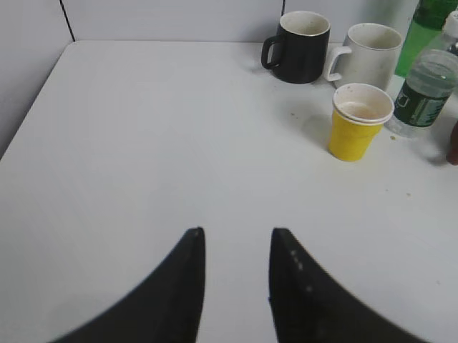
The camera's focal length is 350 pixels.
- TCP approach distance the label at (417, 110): 0.367 m
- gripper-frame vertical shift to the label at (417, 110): 0.032 m down
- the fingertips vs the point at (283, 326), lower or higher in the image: higher
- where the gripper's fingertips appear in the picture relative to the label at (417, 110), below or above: below
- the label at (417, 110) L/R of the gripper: right
